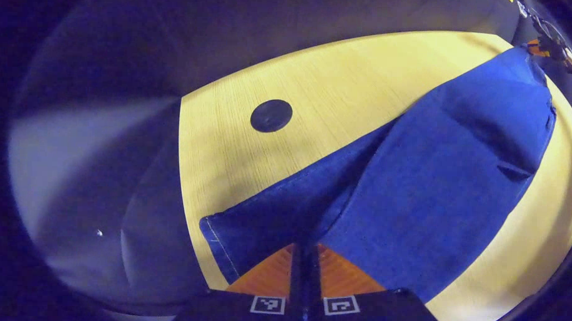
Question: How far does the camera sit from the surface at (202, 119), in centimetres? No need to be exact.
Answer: about 25 centimetres

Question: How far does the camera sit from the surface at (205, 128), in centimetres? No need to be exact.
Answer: about 24 centimetres

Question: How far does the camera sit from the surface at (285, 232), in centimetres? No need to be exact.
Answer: about 18 centimetres

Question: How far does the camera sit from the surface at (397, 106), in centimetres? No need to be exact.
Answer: about 20 centimetres

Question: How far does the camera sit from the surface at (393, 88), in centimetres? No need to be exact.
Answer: about 21 centimetres

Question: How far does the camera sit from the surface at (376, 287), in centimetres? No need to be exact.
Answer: about 7 centimetres

